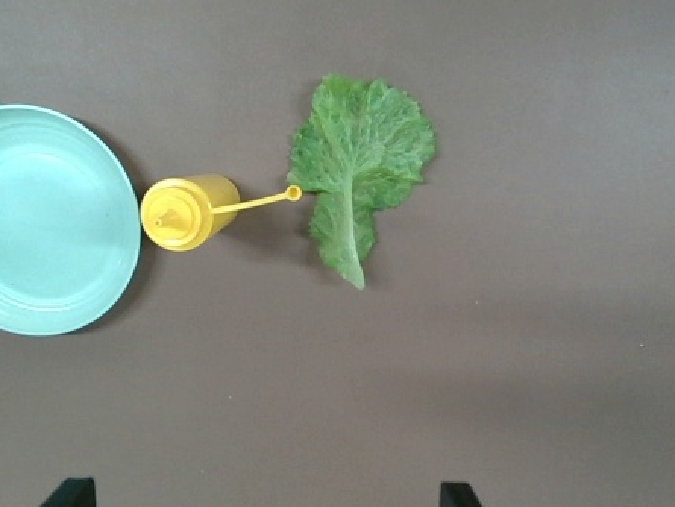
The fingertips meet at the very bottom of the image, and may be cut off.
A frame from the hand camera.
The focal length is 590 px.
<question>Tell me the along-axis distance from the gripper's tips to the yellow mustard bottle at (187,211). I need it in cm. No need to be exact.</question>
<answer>About 21 cm, forward only.</answer>
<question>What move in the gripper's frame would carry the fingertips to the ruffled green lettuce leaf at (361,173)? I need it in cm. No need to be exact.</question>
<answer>Shift 6 cm to the right, 11 cm up and 34 cm forward.</answer>
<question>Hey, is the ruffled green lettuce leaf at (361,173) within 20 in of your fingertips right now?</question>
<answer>Yes.</answer>
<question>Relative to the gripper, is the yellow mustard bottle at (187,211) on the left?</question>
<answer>Yes.</answer>
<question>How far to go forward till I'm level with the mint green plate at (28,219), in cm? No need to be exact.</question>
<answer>37 cm in the pointing direction.</answer>
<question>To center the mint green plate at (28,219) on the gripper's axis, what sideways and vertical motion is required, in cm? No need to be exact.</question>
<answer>To line the gripper up with the mint green plate at (28,219) in its own frame, it should move 24 cm to the left and 7 cm up.</answer>
